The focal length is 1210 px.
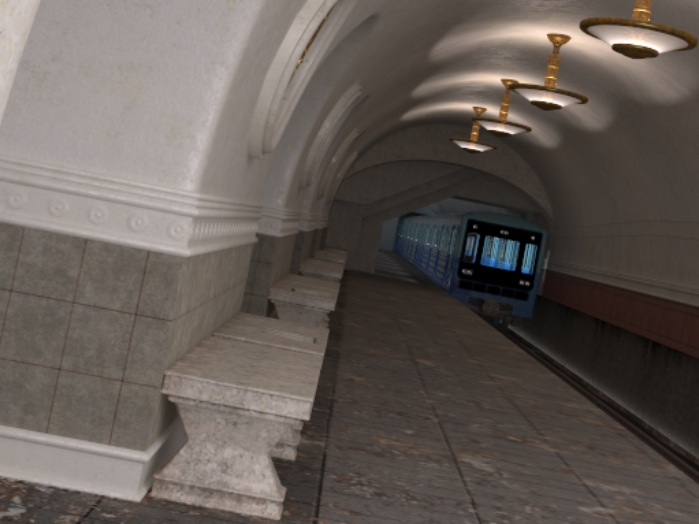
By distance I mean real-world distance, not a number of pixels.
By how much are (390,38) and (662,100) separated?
5650mm

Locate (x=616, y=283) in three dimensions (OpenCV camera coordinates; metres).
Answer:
(4.90, 0.40, 22.20)

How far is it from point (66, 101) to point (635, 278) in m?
17.0

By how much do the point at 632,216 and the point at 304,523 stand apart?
16.8m

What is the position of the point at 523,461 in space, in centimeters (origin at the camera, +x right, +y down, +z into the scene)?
(106, 121, 746)

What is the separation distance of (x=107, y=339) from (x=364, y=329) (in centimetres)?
981

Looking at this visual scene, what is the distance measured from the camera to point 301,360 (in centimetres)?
615

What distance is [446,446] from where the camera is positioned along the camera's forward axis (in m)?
7.48

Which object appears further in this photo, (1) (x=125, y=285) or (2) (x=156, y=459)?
(2) (x=156, y=459)

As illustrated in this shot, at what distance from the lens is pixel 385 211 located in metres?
31.9

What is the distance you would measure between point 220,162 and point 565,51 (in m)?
11.4

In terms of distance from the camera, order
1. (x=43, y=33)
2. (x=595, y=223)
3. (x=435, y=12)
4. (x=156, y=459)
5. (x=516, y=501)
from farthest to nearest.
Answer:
1. (x=595, y=223)
2. (x=435, y=12)
3. (x=516, y=501)
4. (x=156, y=459)
5. (x=43, y=33)

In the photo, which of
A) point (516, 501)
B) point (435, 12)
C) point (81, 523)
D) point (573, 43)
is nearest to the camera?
point (81, 523)

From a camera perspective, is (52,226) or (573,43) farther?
(573,43)

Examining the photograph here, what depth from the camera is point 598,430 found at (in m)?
9.54

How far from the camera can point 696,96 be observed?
47.0 feet

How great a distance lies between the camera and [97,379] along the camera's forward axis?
4892mm

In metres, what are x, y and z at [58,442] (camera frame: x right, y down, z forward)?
(-1.14, 0.70, 4.88)

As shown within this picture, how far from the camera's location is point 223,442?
199 inches

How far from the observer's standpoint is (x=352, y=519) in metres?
5.25

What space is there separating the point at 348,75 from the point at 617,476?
4843mm

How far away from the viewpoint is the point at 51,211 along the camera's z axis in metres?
4.87

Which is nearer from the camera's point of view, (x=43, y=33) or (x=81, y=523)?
(x=81, y=523)
